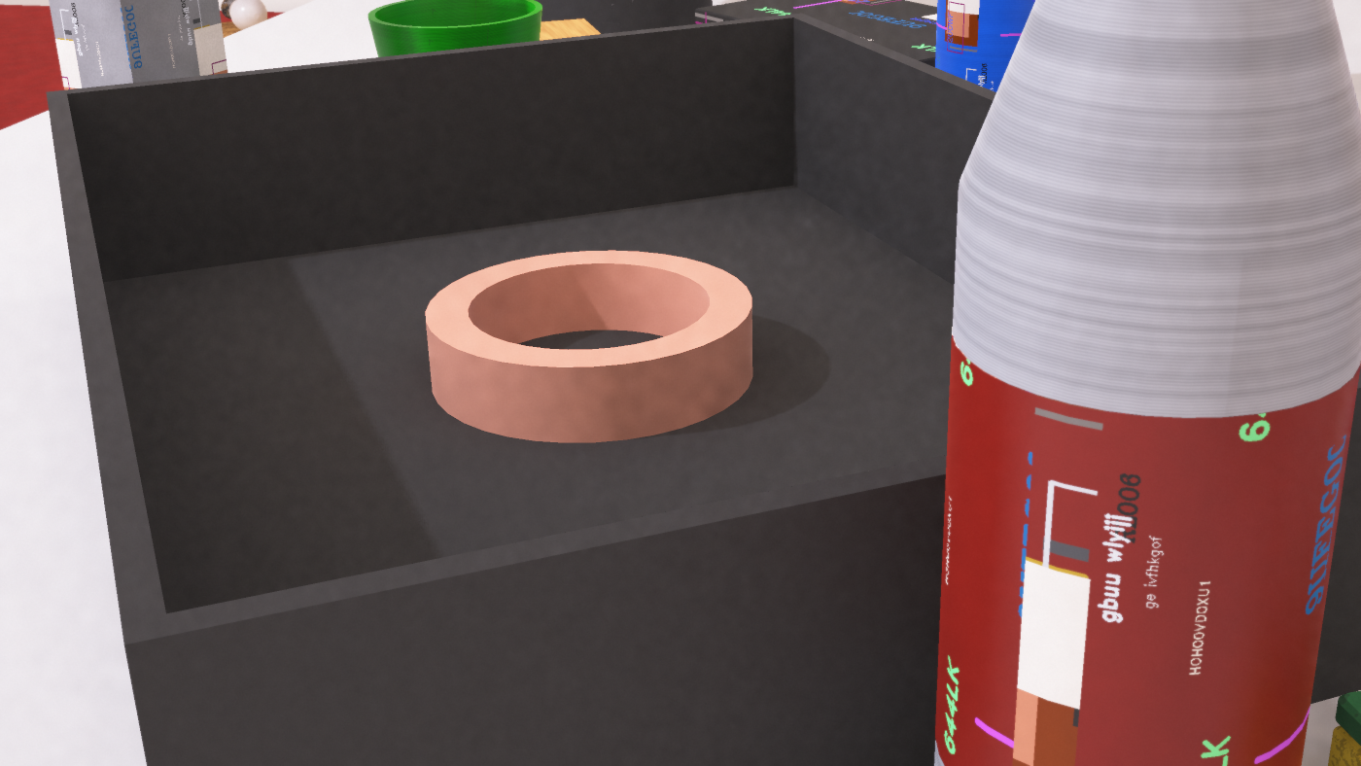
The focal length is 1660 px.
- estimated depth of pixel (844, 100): 66 centimeters
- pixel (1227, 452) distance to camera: 23 centimeters
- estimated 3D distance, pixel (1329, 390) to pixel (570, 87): 47 centimeters
